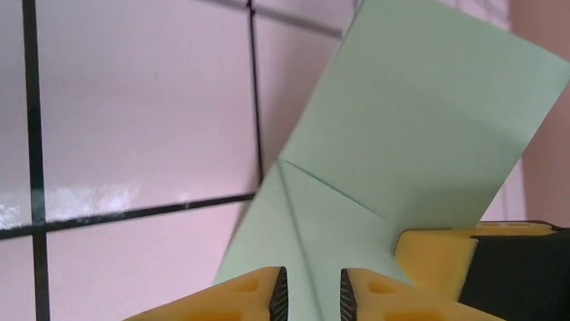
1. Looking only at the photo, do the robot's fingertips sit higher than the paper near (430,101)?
No
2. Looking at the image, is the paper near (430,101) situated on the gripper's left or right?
Right
